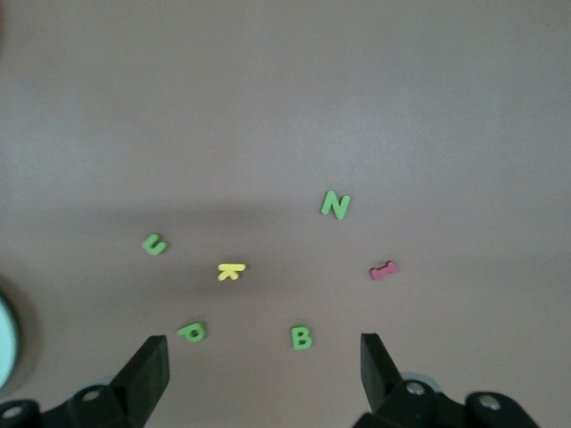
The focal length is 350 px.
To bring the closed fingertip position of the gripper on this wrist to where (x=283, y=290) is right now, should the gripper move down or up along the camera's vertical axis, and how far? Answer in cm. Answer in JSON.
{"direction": "down", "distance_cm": 4.0}

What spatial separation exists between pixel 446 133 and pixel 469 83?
2.62 inches

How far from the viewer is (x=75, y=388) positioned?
18.84 inches

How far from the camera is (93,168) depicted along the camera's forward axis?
44.5 cm

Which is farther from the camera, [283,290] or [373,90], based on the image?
[283,290]

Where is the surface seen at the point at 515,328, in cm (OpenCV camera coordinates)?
(30.7, 15.3, 46.1)

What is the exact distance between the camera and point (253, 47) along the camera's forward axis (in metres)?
0.42

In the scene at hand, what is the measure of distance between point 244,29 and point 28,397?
1.893 feet

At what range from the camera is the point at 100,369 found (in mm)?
475

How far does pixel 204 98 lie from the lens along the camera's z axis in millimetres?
433

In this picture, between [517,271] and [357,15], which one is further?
[517,271]

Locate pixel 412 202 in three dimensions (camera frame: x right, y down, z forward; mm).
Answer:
(162, -16, 444)

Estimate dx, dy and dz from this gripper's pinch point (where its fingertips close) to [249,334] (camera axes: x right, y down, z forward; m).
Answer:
(-0.040, 0.102, 0.303)

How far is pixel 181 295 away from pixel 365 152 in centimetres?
30.6

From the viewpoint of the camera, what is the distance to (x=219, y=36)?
0.42 meters

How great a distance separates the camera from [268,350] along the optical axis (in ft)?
1.54

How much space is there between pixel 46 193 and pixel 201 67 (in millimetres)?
261

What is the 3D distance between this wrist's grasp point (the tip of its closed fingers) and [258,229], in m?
0.29

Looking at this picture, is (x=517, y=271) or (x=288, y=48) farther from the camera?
(x=517, y=271)

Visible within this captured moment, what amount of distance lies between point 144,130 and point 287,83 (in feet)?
0.63

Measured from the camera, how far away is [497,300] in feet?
1.50

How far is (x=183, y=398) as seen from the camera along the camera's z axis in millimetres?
479

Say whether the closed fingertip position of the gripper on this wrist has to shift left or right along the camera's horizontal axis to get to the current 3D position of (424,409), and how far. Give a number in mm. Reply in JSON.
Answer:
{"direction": "right", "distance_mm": 49}

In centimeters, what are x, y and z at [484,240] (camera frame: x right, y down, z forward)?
(25.7, 3.2, 44.8)

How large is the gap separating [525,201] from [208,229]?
412 millimetres
